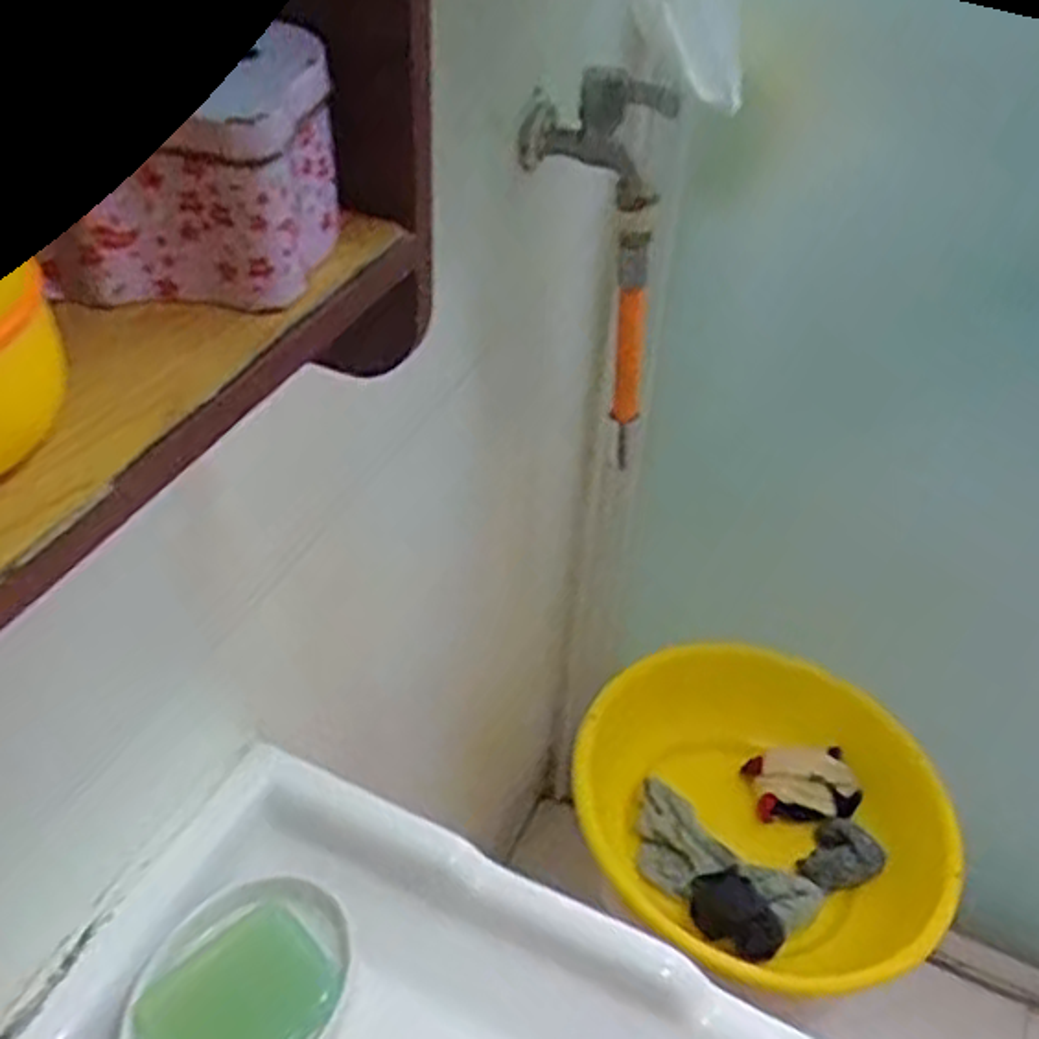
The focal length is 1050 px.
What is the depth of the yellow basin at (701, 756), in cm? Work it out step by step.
Edges: (575, 815), (958, 815)
Physical size ≈ 36.8 cm
Apparent size = 958 − 575 = 383 px
Distance from the camera = focal length × physical size / apparent size = 1050 × 36.8 / 383 = 100.9 cm
